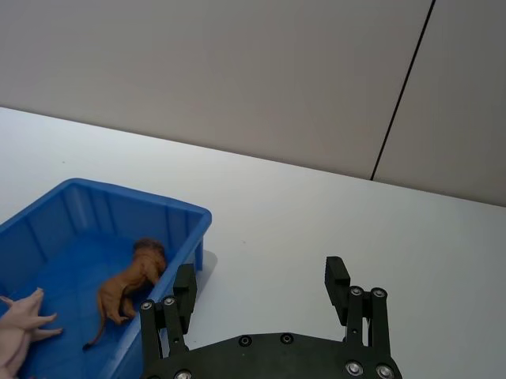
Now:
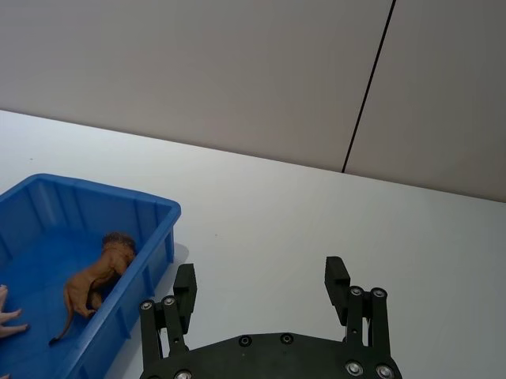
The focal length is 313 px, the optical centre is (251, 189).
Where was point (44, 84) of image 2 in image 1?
[76, 90]
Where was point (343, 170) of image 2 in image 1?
[372, 178]
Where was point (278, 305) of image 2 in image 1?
[310, 318]
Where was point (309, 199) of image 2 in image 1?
[338, 207]
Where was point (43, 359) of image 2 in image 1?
[77, 364]
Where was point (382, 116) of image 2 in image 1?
[415, 122]
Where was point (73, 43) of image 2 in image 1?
[106, 49]
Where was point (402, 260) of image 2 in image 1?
[438, 273]
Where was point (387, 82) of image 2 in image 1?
[422, 88]
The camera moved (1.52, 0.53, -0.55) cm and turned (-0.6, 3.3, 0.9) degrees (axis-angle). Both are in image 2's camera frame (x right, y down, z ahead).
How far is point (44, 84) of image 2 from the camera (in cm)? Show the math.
Same point in image 1: (76, 90)
Lens distortion: small
With the camera's turn undone = (76, 90) rotated by (0.6, -3.3, -0.9) degrees = (49, 86)
Disparity in x = 49 - 44 = 5 px, too small to triangulate
Depth ≈ 58.6 cm
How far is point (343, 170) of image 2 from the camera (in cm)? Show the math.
Same point in image 1: (372, 178)
Lens distortion: small
With the camera's turn undone = (372, 178) rotated by (0.6, -3.3, -0.9) degrees = (352, 173)
Disparity in x = 352 - 343 = 9 px, too small to triangulate
Depth ≈ 57.1 cm
